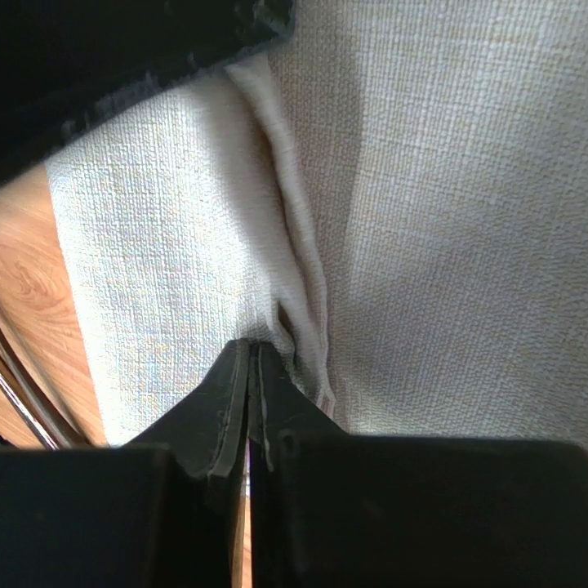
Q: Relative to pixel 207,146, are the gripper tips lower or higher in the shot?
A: lower
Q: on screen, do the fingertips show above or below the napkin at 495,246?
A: below
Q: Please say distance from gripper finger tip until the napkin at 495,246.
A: 7 cm
